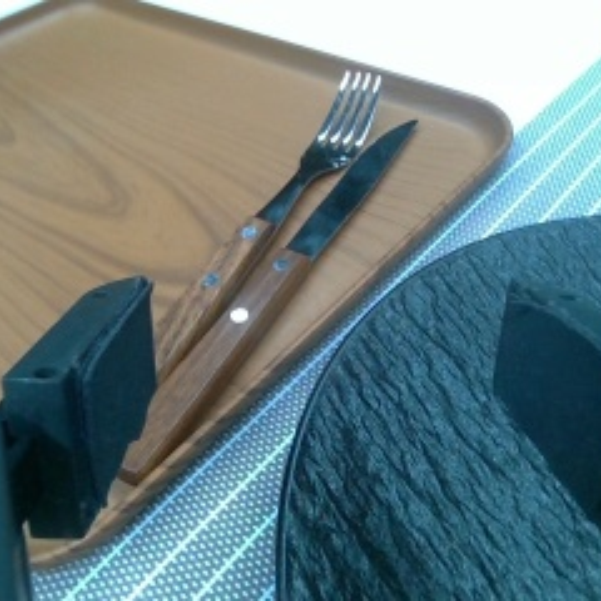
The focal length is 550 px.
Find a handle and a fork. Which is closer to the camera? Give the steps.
Handle: pixel (196, 381), depth: about 16.5 cm
Fork: pixel (339, 138), depth: about 25.5 cm
Comparison: 16.5 < 25.5
Closer to the camera: handle
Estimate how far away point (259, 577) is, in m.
0.139
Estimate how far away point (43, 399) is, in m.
0.068
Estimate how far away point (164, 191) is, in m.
0.251
